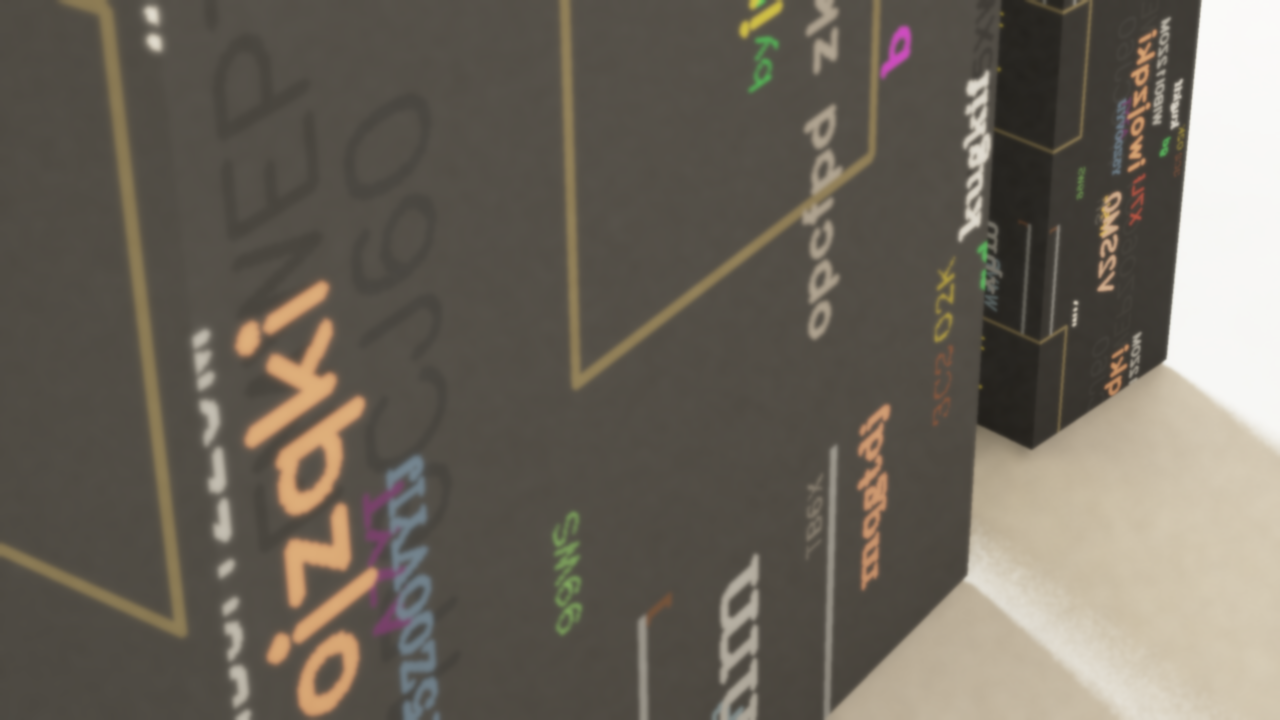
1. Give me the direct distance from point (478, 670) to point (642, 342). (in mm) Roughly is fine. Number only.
43
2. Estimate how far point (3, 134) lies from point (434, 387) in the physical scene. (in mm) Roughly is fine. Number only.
57
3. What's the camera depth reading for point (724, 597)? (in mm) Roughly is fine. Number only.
386
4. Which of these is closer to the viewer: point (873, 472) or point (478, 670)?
point (478, 670)
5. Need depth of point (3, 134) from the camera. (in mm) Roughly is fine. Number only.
279
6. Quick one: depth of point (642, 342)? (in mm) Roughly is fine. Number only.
348
